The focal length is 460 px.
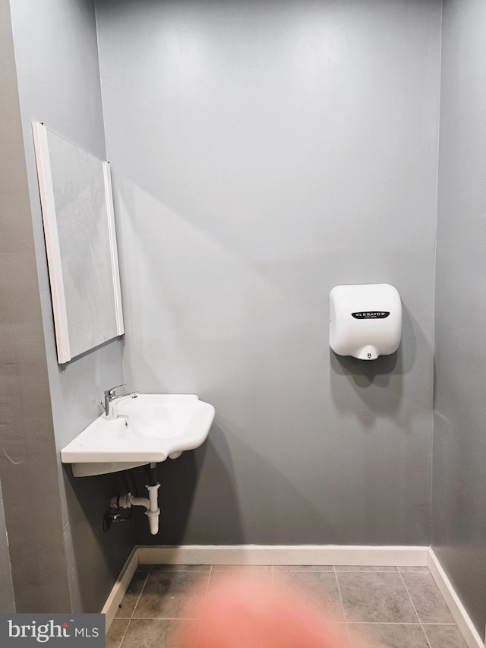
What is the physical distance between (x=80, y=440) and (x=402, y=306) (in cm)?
149

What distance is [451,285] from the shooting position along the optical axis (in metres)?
1.92

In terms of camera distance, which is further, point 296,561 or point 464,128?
point 296,561

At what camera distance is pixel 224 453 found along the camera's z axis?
2.23 meters

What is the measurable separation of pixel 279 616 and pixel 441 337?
140 cm

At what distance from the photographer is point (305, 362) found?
85.3 inches

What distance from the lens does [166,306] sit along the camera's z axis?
217 cm

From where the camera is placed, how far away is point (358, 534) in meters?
2.25

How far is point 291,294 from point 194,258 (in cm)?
49

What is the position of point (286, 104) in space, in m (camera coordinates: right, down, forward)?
(0.19, -0.98, 2.03)

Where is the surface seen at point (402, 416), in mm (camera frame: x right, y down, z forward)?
(763, 442, 2174)

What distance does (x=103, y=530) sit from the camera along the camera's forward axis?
1.92 meters

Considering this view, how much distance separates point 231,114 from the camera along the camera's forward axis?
205cm

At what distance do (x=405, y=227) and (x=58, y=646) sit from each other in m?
2.07

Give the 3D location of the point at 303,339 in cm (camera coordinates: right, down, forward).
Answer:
(29, 7, 215)

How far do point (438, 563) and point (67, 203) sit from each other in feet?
7.35

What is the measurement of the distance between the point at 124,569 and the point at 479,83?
2.52 meters

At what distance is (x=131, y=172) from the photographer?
211cm

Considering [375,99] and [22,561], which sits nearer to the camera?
[22,561]

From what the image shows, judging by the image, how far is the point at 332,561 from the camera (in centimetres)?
226

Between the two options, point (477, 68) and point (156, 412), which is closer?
point (477, 68)
